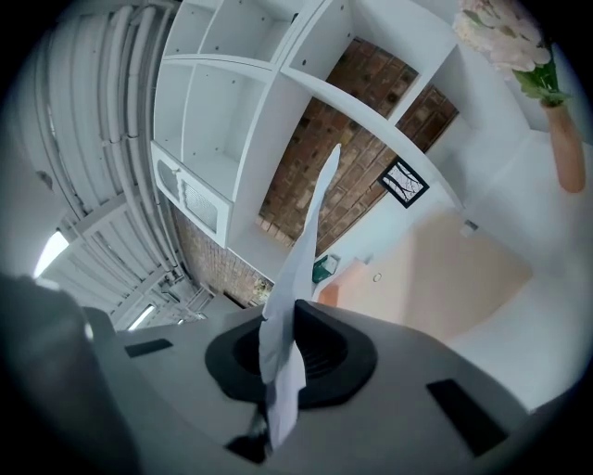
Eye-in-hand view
<question>From the camera, how far is the folder @ (324, 269)?
Options: 37 cm | 66 cm | 116 cm | 205 cm</question>
<answer>66 cm</answer>
<question>I need to know which is nearer the camera, the spot at (404, 312) or the spot at (296, 292).
Options: the spot at (296, 292) | the spot at (404, 312)</question>
<answer>the spot at (296, 292)</answer>
<question>Where along the depth axis is the spot at (309, 164), counting from the camera?
Options: 28 cm | 14 cm | 58 cm</question>
<answer>58 cm</answer>
<question>Tell me: the spot at (370, 291) or the spot at (317, 318), which is nearer the camera?
Options: the spot at (317, 318) | the spot at (370, 291)</question>
<answer>the spot at (317, 318)</answer>
<question>Looking at this photo, what's the depth of the spot at (286, 130)?
Options: 23 cm | 7 cm | 42 cm | 13 cm</question>
<answer>42 cm</answer>
<question>What's the distance between the spot at (317, 318) and the folder @ (324, 269)?
Options: 21 cm | 36 cm | 60 cm | 13 cm</question>
<answer>60 cm</answer>
